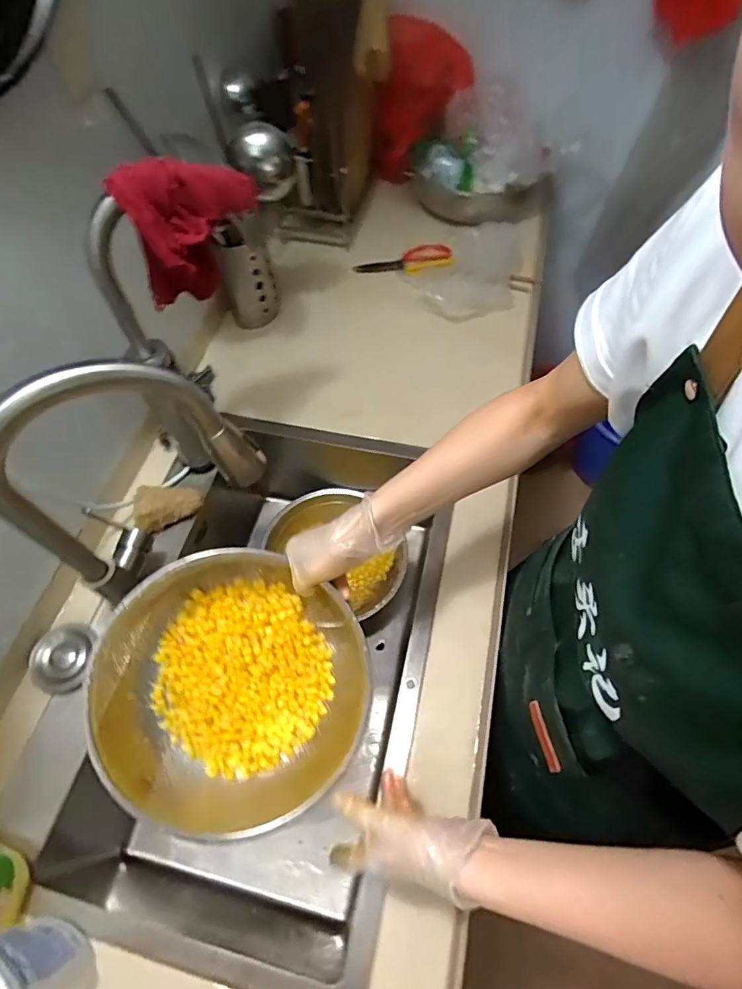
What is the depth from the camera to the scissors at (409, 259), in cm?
104.4
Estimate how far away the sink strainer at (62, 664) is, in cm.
65.4
